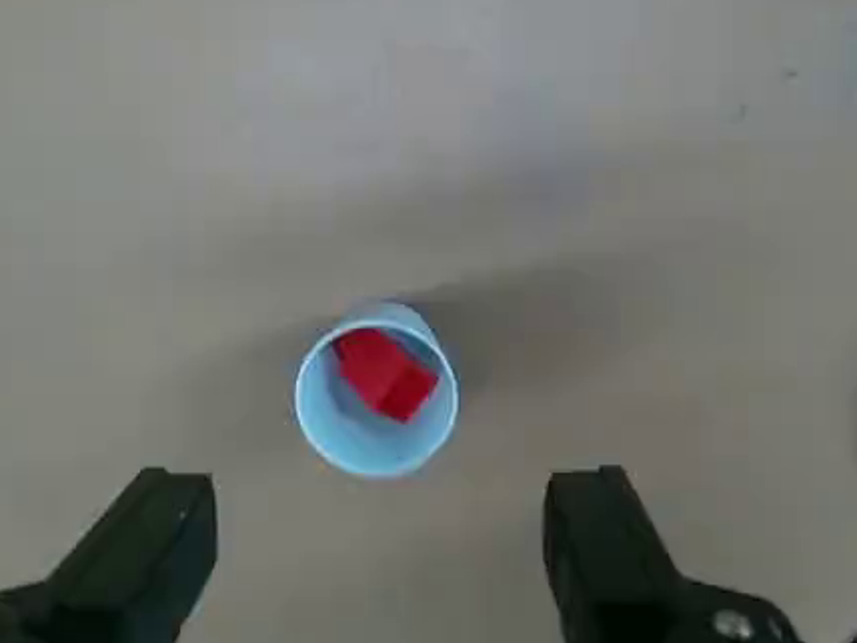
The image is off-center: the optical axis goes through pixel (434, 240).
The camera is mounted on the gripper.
Where in 3D space is the blue cup, relative to the camera? Use the camera axes x right, y down, z forward and give the answer in inches.
=> (-1.5, 4.0, 15.5)
